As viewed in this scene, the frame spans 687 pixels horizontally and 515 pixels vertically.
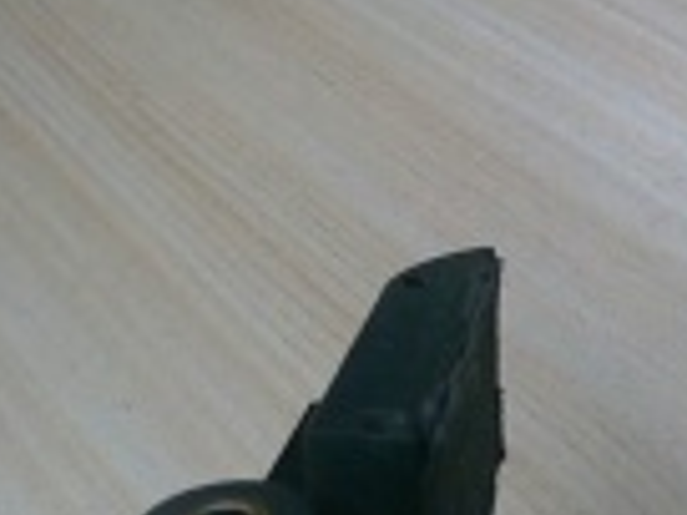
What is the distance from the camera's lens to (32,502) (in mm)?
182

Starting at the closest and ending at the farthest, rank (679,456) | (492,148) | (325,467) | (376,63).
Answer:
(325,467) < (679,456) < (492,148) < (376,63)

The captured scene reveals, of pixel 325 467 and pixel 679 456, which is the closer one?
pixel 325 467

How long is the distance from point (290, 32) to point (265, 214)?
0.144 feet

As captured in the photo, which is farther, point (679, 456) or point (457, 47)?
point (457, 47)

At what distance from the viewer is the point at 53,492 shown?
182 mm

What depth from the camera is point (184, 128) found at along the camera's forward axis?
217mm

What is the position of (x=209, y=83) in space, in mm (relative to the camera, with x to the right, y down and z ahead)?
(-24, -33, 222)

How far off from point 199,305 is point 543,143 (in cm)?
6.3

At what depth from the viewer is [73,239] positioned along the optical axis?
21.1cm

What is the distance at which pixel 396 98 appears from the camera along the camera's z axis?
0.20 metres

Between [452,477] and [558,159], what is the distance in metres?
0.11

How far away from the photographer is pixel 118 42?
238 millimetres

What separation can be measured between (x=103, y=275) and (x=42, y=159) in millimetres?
34

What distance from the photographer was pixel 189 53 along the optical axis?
9.02 inches

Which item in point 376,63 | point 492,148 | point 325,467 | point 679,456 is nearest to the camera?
point 325,467

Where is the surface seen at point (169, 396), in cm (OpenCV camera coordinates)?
(-2.6, 2.2, 18.4)

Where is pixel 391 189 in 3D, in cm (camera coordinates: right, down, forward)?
(0.9, -1.2, 19.2)

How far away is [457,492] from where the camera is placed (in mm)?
79

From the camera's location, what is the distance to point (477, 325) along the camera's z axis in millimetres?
87

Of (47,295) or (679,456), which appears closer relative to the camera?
(679,456)

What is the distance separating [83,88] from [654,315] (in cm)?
12.8

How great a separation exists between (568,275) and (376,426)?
10.3 centimetres
